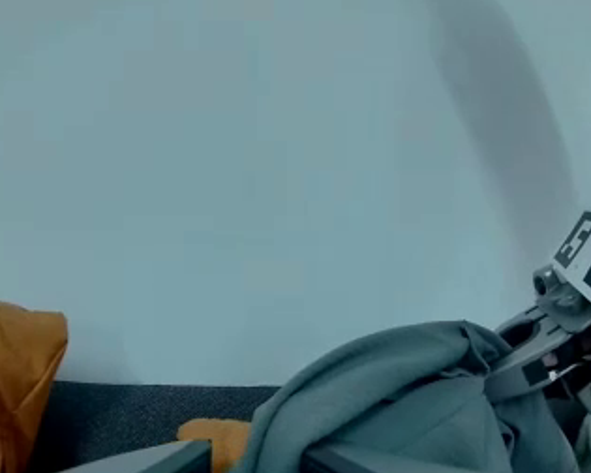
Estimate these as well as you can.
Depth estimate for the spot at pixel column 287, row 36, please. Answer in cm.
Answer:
34cm
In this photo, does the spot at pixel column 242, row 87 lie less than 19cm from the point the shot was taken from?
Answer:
no
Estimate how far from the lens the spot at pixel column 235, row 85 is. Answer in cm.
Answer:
31cm
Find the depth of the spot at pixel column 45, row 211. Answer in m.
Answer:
0.23m
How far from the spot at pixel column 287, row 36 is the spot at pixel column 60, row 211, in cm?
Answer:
34cm
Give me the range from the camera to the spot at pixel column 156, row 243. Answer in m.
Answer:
0.26m
